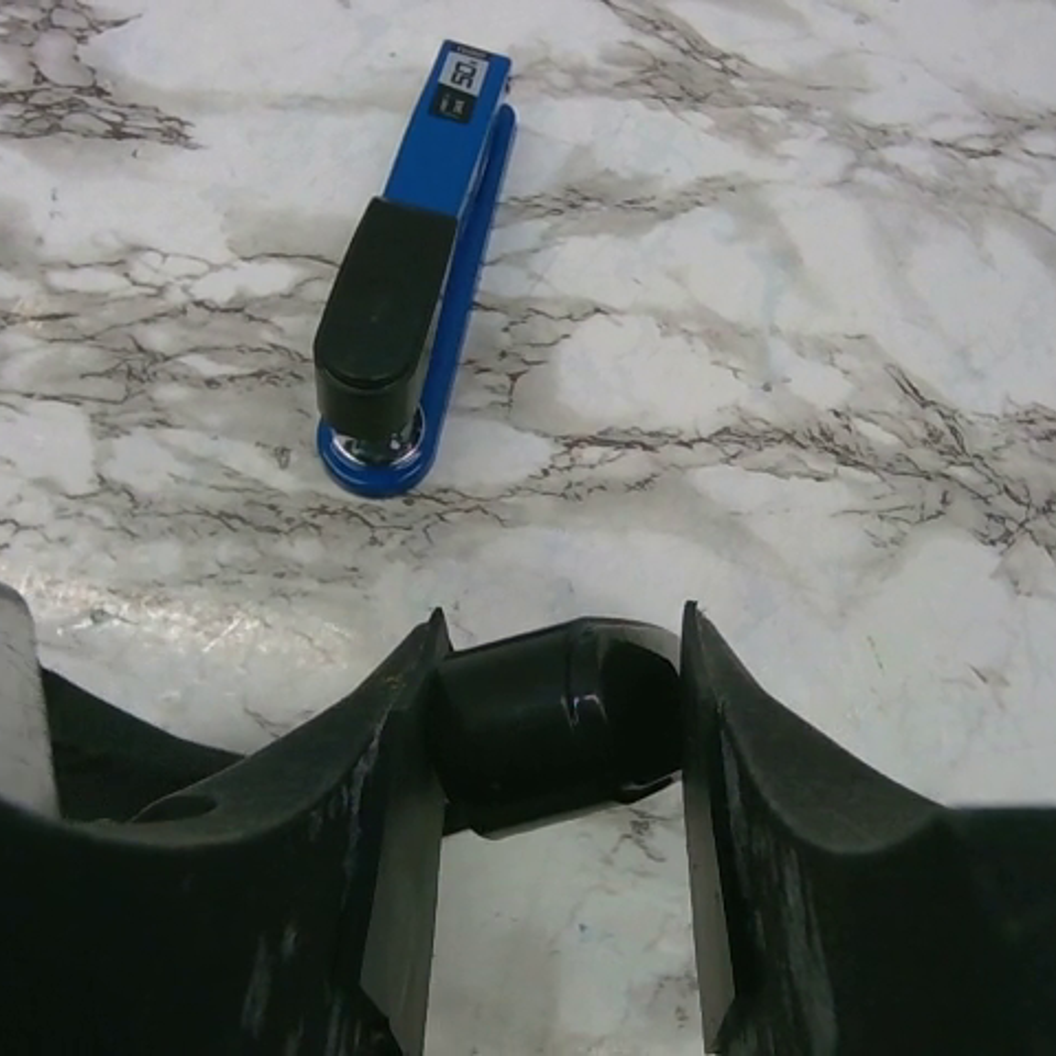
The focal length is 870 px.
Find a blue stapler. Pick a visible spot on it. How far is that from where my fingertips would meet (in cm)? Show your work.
Where the fingertips would meet: pixel (566, 647), depth ≈ 14.9 cm
Blue stapler: pixel (388, 342), depth ≈ 22.3 cm
Forward = object depth − fingertip depth = 22.3 − 14.9 = 7.4 cm
Right of the fingertips ≈ -4.9 cm
Down from the fingertips ≈ -6.9 cm
Straight-line distance = √(forward² + right² + down²) = √(7.4² + (-4.9)² + (-6.9)²) = 11.2 cm
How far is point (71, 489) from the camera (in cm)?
25.8
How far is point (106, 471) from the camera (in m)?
0.261
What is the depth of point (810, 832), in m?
0.063
